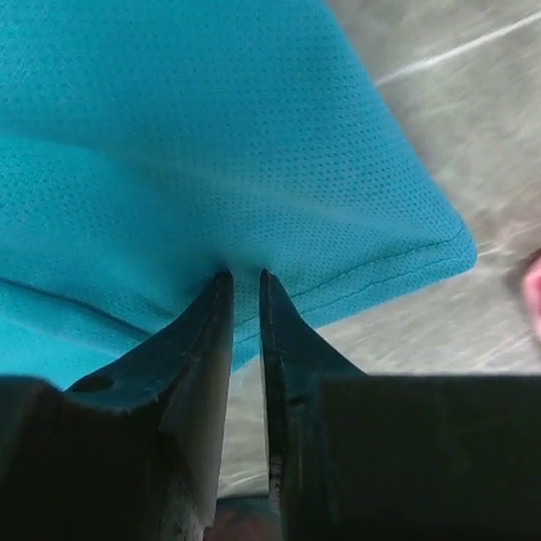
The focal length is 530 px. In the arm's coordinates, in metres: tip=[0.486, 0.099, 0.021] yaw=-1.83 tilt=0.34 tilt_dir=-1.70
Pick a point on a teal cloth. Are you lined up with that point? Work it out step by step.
Teal cloth: at (97, 107)
Going straight down, the gripper lands at: (243, 279)
Error right in the image ~ -0.026 m
Error up in the image ~ 0.066 m
Image right, in the arm's axes = (cos(yaw), sin(yaw)) = (cos(-1.83), sin(-1.83)) = (-0.256, -0.967)
Image up, in the arm's axes = (-sin(yaw), cos(yaw)) = (0.967, -0.256)
Move = error right * image right + error up * image up = -0.026 * (-0.256, -0.967) + 0.066 * (0.967, -0.256) = (0.070, 0.008) m
Goal = tip + move = (0.486, 0.099) + (0.070, 0.008) = (0.556, 0.107) m
Length of the move = sqrt(0.070**2 + 0.008**2) = 0.070 m
Lined up (within 0.02 m)? 0.070 >= 0.02, so no
